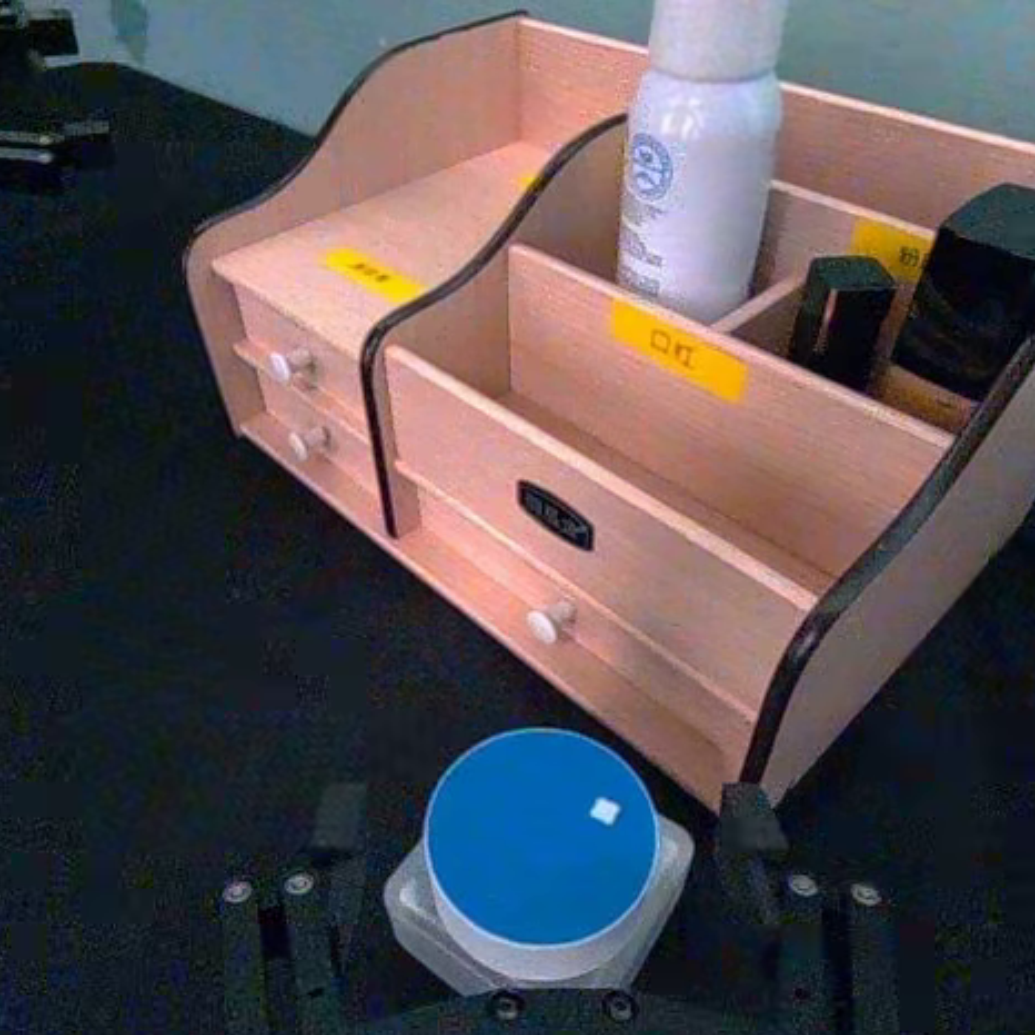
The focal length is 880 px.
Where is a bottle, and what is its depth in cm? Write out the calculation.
Pixel: (702, 123)
Opposite edges: (626, 152), (773, 163)
Size in pixels = sqrt((773 - 626)^2 + (163 - 152)^2) = 147 px
Physical size ≈ 4.2 cm
Distance from the camera = focal length * physical size / size in pixels = 880 * 4.2 / 147 = 25.1 cm
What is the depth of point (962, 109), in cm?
36.3
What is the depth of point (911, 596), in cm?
24.1
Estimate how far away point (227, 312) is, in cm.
35.7
